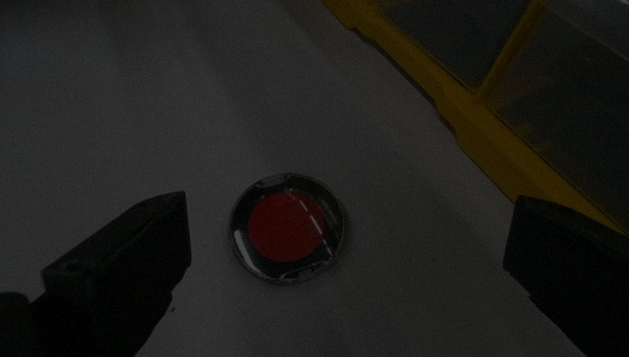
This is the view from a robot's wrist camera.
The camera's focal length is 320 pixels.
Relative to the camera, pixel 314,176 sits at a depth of one hundred ninety-five millimetres.
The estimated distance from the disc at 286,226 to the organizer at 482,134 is one hundred twenty-six millimetres.
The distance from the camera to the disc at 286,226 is one hundred seventy millimetres.
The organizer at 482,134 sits one hundred eighty-eight millimetres from the camera.
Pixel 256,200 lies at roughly one hundred seventy-nine millimetres from the camera.
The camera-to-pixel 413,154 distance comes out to two hundred six millimetres.
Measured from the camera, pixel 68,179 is one hundred ninety millimetres away.
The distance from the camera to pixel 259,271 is one hundred fifty-nine millimetres.
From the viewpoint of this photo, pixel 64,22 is two hundred sixty-eight millimetres away.
